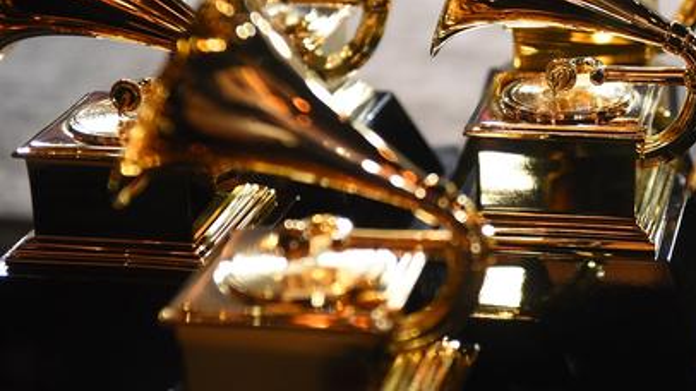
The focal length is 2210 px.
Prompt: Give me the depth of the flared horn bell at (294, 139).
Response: 794 millimetres

